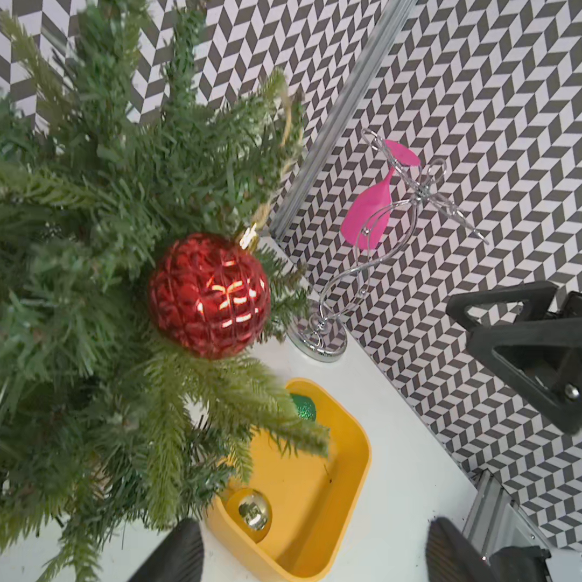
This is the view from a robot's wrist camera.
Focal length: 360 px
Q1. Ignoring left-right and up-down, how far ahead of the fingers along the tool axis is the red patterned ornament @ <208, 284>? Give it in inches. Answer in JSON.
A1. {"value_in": 3.0}

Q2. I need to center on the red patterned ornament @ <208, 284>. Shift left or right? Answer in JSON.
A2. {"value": "left"}

